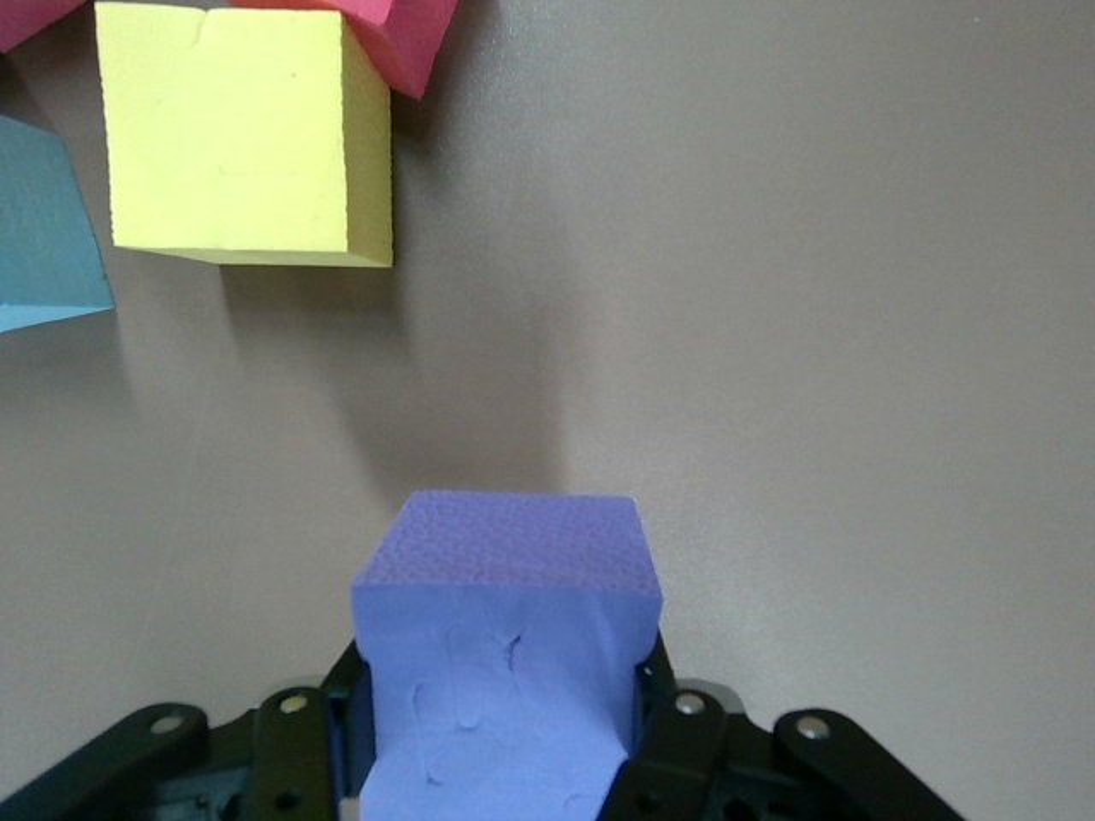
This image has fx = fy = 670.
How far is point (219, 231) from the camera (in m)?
0.18
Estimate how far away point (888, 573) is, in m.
0.26
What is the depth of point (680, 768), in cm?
9.1
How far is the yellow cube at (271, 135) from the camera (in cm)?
18.9
